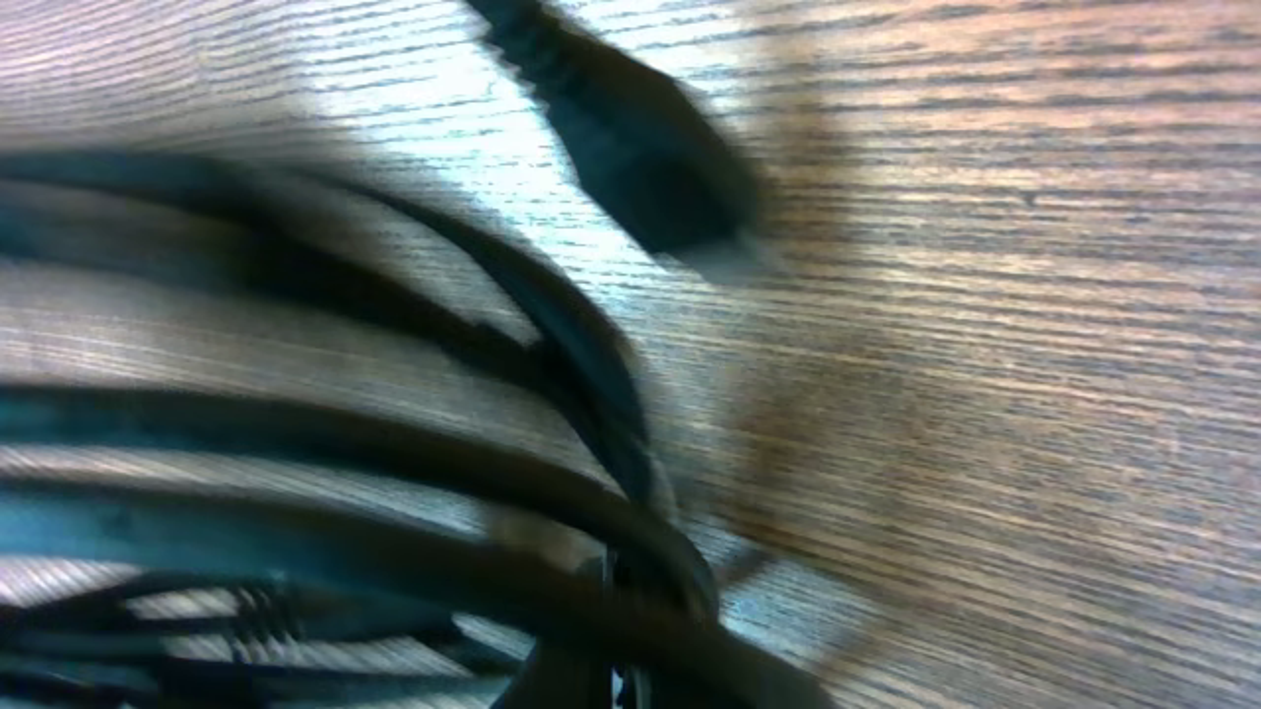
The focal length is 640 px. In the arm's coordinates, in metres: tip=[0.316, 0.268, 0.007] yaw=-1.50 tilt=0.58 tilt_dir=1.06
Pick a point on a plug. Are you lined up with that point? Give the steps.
Plug: pixel (663, 174)
Spot straight below the gripper: (678, 539)
Gap right in the image ≈ -0.003 m
Gap up in the image ≈ 0.062 m
Image right, in the arm's axes = (cos(yaw), sin(yaw)) = (cos(-1.50), sin(-1.50)) = (0.071, -0.997)
Image up, in the arm's axes = (-sin(yaw), cos(yaw)) = (0.997, 0.071)
Move = gap right × image right + gap up × image up = -0.003 × (0.071, -0.997) + 0.062 × (0.997, 0.071) = (0.062, 0.007) m
Target = tip + move = (0.316, 0.268) + (0.062, 0.007) = (0.378, 0.275) m
Length of the move = √(0.062² + 0.007²) = 0.062 m
Lined up (within 0.02 m)? 0.062 ≥ 0.02, so no
